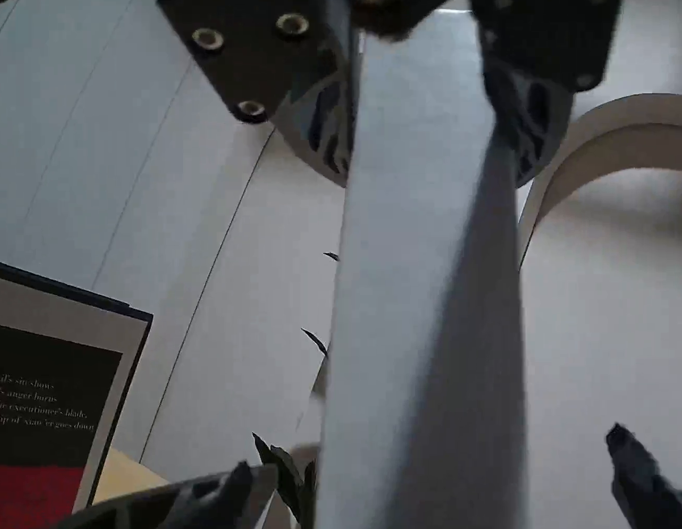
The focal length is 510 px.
- depth reading for the spot at pixel (603, 288) (m): 1.58
- depth reading for the spot at pixel (264, 264) (m): 2.22
- depth reading for the spot at pixel (20, 219) (m): 2.02
- depth reading for the spot at pixel (572, 514) (m): 1.39
